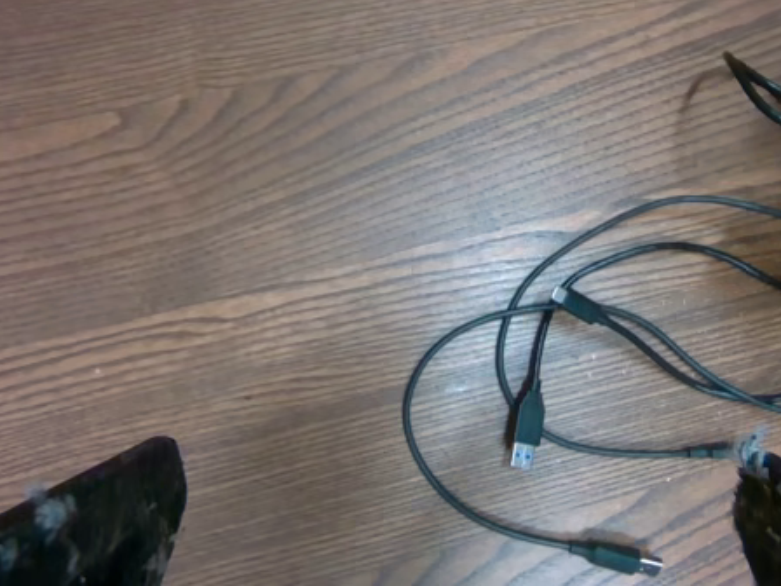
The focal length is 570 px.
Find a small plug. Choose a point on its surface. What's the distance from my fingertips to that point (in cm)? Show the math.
Where the fingertips would meet: pixel (463, 473), depth: about 9.5 cm
Small plug: pixel (530, 408), depth: about 30.6 cm
Ahead = object depth - fingertip depth = 30.6 - 9.5 = 21.1 cm
Right of the fingertips: about 3.4 cm
Down from the fingertips: about 3.9 cm
Straight-line distance = sqrt(ahead^2 + right^2 + down^2) = sqrt(21.1^2 + 3.4^2 + 3.9^2) = 21.7 cm
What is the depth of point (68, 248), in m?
0.314
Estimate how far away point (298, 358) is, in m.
0.314
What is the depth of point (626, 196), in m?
0.344
